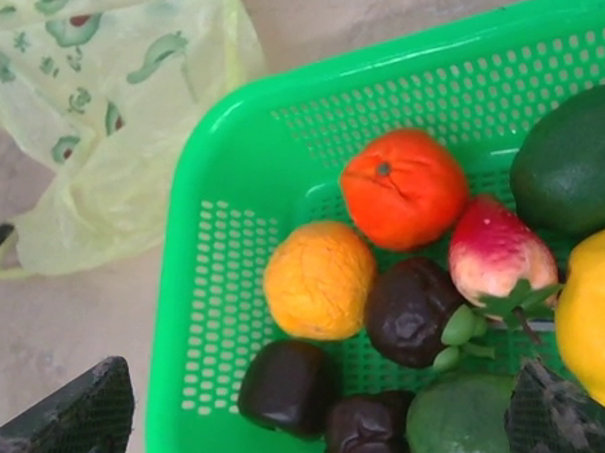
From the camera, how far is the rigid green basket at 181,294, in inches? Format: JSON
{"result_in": 12.7}
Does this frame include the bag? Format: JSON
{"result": true}
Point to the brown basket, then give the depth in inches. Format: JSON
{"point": null, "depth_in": null}
